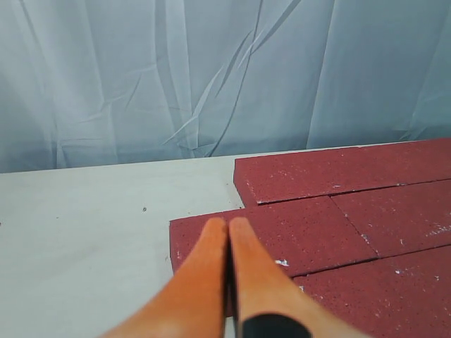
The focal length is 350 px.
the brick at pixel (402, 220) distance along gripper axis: 31.3 centimeters
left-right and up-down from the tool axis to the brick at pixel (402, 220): Right by 23.9 centimeters and down by 18.1 centimeters
